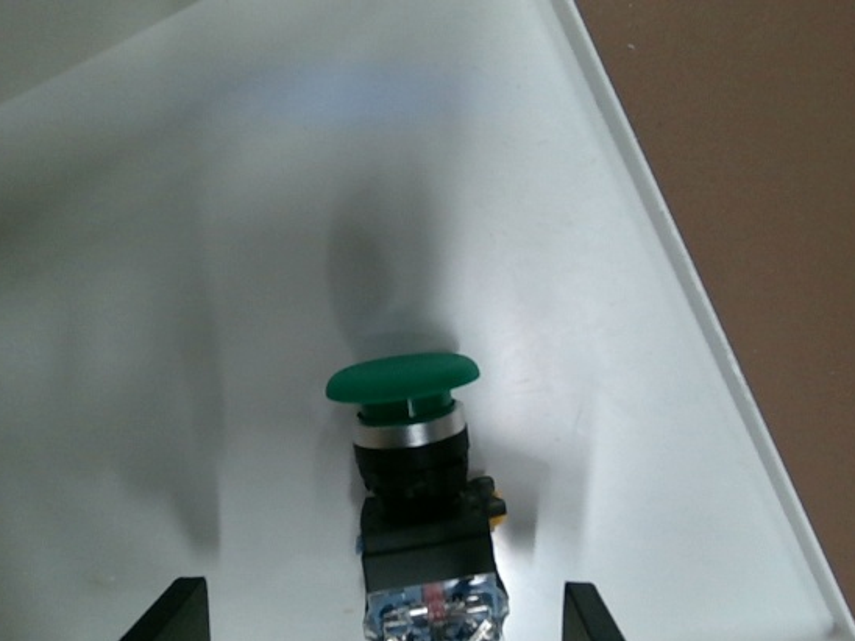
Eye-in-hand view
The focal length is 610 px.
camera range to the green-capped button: 0.150m
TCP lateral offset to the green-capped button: right: 0.005m
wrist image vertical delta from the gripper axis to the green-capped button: up: 0.058m
